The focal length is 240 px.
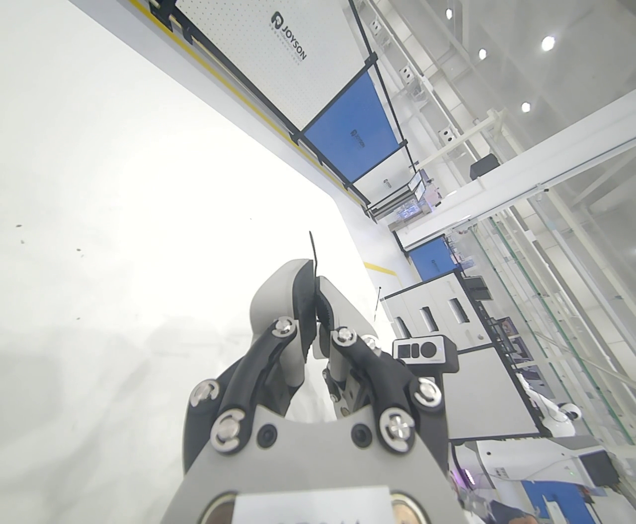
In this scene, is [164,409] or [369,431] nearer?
[369,431]

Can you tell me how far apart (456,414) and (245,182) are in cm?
111.6

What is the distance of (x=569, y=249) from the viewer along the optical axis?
138.64 inches

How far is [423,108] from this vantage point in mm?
4180

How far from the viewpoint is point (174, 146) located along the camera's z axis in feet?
0.895

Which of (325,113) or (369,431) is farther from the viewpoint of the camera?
(325,113)

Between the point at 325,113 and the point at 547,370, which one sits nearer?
the point at 325,113

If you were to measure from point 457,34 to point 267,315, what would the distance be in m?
6.153

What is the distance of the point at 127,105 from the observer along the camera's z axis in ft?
0.791

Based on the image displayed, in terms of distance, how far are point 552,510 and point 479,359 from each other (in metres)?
3.071

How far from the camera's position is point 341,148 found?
2.732 m

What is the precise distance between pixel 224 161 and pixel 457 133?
5.096m

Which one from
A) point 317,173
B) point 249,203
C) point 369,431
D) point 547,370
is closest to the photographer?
point 369,431

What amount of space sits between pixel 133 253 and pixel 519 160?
4.416m

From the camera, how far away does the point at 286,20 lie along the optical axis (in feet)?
5.135

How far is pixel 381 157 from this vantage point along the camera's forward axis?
296.4 centimetres

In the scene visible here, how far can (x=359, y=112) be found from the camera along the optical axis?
2.365m

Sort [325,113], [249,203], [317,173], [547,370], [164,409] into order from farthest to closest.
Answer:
[547,370] → [317,173] → [325,113] → [249,203] → [164,409]

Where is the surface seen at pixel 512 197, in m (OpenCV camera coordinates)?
(2.748, -1.117, 3.093)

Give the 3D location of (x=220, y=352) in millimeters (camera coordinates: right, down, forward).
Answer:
(-88, 70, 208)

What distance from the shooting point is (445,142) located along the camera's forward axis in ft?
13.352

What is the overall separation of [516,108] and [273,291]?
17.989 ft

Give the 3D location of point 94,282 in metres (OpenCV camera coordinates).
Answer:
(-0.156, 0.003, 0.156)
